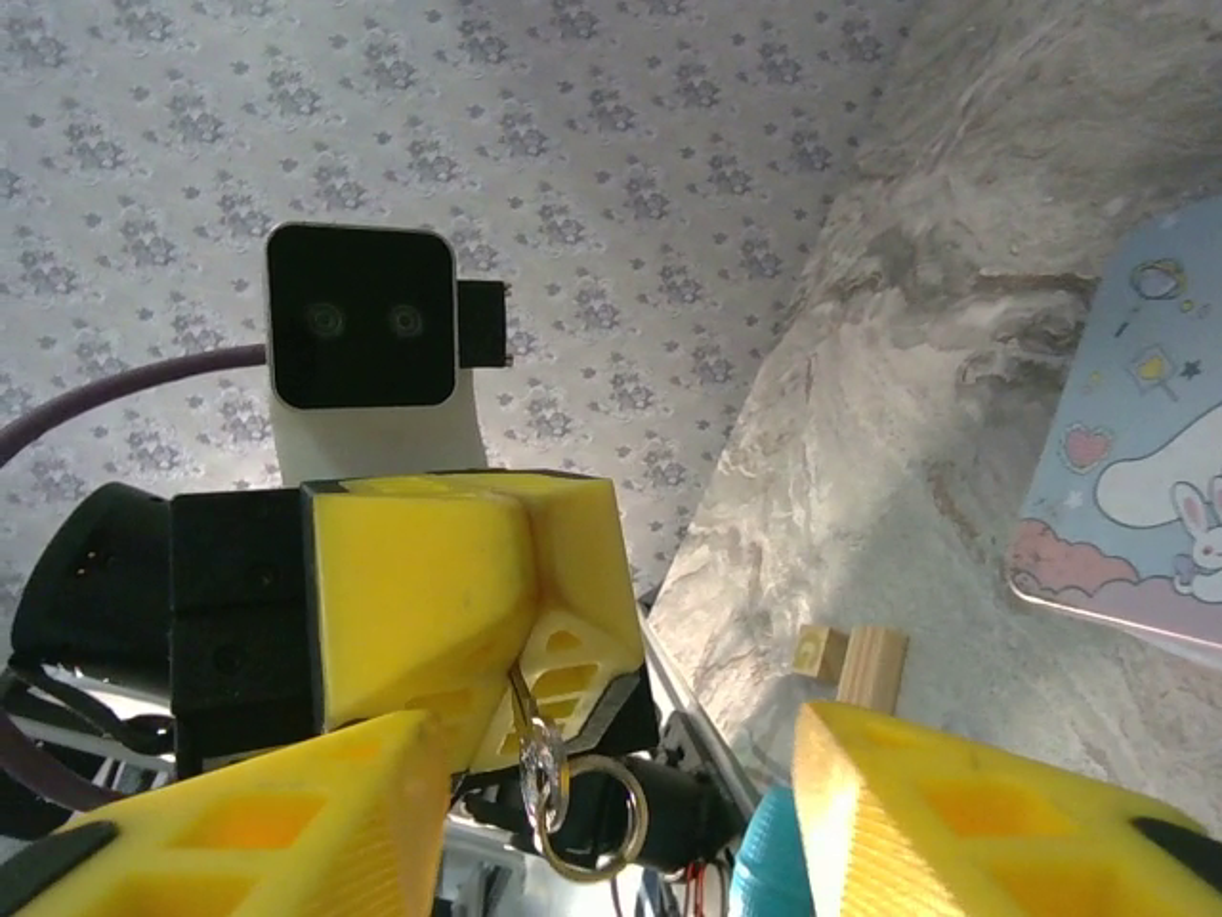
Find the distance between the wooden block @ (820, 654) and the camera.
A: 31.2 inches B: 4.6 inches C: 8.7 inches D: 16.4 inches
D: 16.4 inches
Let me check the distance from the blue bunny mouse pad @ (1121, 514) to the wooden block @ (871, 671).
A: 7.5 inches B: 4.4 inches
A: 7.5 inches
